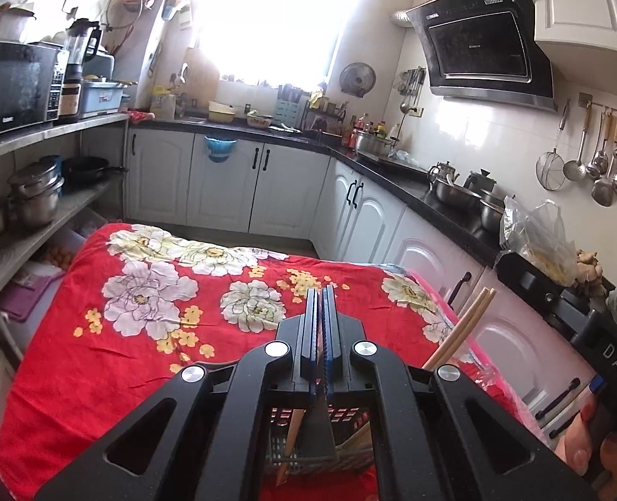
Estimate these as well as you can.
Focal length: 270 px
Let me know the depth of the red floral cloth @ x=143, y=349. No need to be exact. 11 inches
Which is the more faraway one, the spot at pixel x=269, y=301 or the spot at pixel x=254, y=261? the spot at pixel x=254, y=261
Can you tell how far the spot at pixel x=235, y=150 is from the camera? No need to be exact. 54 inches
Less than 42 inches from the camera: is that where the spot at pixel x=384, y=157 is? True or false? false
Depth estimate for the spot at pixel x=242, y=428, please. No need to be exact. 2 inches
Not the pixel distance, the real one: how far is the spot at pixel x=384, y=157 from the red floral cloth @ x=143, y=349? No need to be exact. 59 inches
Compute the depth of the spot at pixel x=199, y=346 in camera coordinates. No need to be exact. 13 inches
